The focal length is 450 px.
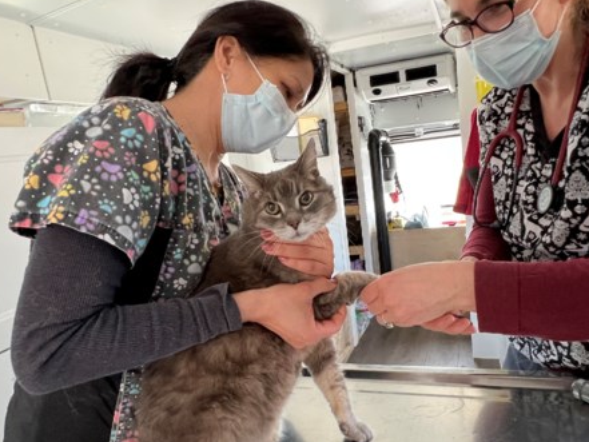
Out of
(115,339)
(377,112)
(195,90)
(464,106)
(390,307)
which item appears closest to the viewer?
(115,339)

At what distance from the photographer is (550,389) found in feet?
3.27

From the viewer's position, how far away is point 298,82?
122 centimetres

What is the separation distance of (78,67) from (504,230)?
260 cm

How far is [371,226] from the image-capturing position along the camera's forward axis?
5026mm

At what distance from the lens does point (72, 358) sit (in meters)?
0.72

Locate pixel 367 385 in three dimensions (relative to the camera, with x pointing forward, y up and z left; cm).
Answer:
(119, -45, -21)

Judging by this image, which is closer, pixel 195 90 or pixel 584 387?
pixel 584 387

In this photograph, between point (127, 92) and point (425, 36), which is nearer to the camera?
point (127, 92)

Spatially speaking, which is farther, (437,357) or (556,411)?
(437,357)

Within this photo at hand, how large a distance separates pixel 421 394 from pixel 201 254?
0.65 m

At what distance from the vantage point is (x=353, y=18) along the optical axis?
3194mm

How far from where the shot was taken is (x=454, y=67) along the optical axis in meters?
4.37

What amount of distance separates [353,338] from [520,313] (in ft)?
12.2

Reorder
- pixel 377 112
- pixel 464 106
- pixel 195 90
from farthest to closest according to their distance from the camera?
1. pixel 377 112
2. pixel 464 106
3. pixel 195 90

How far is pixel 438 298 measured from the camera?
32.7 inches

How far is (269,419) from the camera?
99 cm

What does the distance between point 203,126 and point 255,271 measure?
39cm

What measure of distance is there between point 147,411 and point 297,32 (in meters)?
0.97

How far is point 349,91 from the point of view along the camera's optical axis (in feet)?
15.5

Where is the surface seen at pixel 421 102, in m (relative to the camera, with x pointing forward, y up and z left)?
(5.11, 1.33, -1.47)

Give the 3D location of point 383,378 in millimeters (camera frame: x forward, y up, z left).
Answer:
(1203, -437, -252)

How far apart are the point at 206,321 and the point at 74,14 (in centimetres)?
223
